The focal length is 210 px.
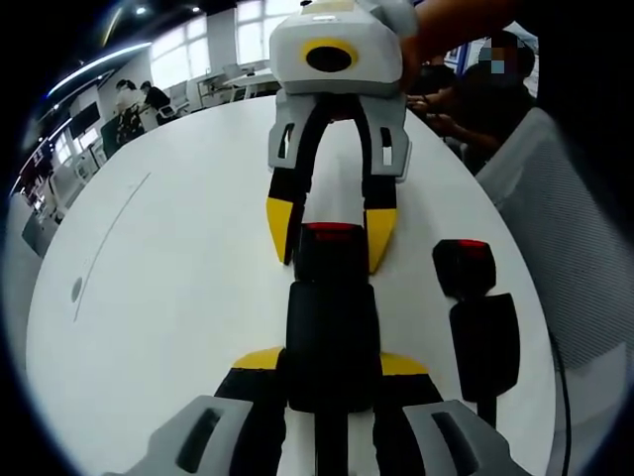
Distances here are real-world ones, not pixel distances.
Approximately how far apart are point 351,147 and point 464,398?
0.319 m

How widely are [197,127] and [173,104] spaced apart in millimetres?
3423

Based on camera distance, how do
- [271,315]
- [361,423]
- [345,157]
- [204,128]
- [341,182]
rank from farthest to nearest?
[204,128] → [345,157] → [341,182] → [271,315] → [361,423]

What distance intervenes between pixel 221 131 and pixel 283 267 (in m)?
0.358

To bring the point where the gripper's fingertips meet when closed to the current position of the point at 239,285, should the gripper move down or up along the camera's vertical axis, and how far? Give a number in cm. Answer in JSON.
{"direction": "up", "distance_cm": 3.3}

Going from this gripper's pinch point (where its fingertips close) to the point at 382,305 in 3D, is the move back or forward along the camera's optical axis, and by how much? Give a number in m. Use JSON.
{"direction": "forward", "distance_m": 0.030}

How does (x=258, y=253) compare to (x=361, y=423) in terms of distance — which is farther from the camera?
(x=258, y=253)

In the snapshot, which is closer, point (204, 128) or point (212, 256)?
point (212, 256)

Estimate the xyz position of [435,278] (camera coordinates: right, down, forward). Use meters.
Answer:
(0.093, 0.022, 0.159)

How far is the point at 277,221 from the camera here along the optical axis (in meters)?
0.144

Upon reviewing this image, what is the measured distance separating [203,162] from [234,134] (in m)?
0.099

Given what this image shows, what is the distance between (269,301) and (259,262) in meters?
0.036

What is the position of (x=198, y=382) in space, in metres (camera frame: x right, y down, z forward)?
(-0.089, 0.091, 0.106)

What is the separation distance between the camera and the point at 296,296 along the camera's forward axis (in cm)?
12.8

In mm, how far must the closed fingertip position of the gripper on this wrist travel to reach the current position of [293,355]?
28

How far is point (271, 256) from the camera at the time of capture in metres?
0.167

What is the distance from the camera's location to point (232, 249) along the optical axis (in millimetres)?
170

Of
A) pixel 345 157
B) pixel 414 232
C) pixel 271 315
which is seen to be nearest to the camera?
pixel 271 315

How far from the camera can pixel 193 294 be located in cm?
14.5

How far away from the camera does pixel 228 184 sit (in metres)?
0.223

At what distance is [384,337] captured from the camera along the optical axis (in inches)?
5.18

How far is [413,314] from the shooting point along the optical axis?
0.141 m

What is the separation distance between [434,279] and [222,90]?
4176 mm

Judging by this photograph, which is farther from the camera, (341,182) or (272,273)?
(341,182)

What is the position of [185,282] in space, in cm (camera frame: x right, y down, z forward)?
(-12.0, 2.5, 15.0)

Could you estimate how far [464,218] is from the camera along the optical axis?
202 mm

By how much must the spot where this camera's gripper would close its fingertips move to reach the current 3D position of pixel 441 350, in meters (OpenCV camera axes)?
(0.081, 0.013, 0.009)
